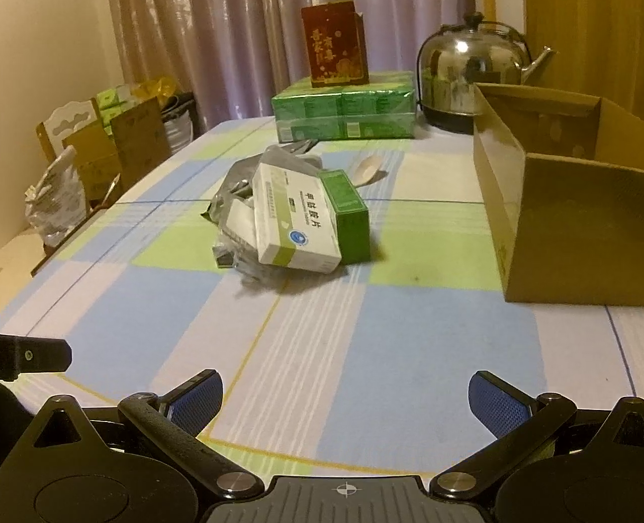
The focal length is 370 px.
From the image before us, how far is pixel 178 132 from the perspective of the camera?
5.135 ft

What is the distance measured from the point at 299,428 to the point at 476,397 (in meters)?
0.138

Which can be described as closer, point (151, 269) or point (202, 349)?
point (202, 349)

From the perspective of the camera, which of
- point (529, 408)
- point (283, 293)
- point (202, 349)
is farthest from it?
point (283, 293)

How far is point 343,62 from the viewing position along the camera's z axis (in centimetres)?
62.9

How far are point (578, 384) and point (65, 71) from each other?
223.6cm

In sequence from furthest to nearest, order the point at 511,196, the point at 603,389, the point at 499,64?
1. the point at 499,64
2. the point at 511,196
3. the point at 603,389

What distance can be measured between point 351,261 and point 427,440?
0.191m

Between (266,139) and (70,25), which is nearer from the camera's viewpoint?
(266,139)

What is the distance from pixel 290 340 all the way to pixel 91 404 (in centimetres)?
17.6

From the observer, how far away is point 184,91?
5.457 ft

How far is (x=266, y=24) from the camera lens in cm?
140.9

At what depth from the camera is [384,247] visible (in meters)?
0.373

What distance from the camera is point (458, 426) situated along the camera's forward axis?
0.203 meters

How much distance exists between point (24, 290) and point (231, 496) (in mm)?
545

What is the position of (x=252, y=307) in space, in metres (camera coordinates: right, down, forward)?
(-0.061, 0.040, 0.322)

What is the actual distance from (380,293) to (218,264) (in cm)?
16.9

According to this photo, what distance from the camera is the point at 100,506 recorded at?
0.043m

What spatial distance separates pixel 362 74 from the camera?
63.9cm

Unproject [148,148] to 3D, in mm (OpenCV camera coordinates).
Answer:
(-698, -458, 1352)

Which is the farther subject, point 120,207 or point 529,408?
point 120,207

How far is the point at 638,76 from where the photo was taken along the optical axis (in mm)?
563

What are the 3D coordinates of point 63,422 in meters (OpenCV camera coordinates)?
(-0.062, 0.036, 0.067)
